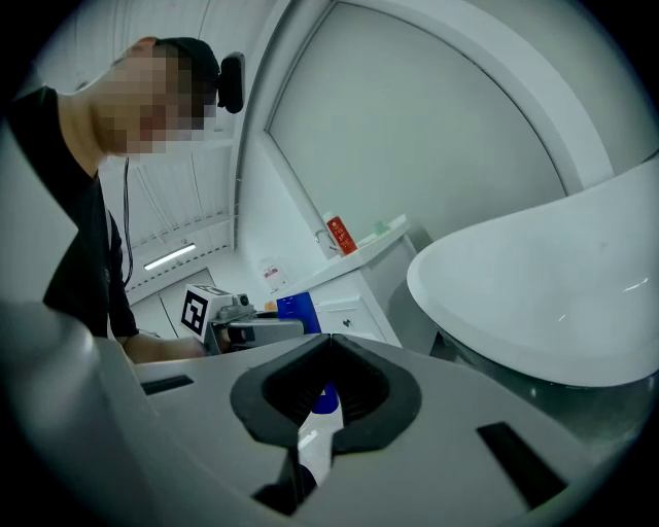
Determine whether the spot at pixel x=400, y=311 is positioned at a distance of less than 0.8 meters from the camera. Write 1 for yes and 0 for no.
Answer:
1
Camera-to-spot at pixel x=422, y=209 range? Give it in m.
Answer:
0.82 meters
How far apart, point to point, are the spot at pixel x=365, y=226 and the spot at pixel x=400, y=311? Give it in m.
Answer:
0.75 meters
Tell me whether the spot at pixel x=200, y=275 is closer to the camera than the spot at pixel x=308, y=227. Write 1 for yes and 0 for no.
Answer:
0
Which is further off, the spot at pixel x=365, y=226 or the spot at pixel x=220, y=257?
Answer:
the spot at pixel x=220, y=257
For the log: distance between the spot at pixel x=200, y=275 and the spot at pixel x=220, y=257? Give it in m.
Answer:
0.90 meters
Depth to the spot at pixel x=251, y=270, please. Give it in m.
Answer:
4.07 meters
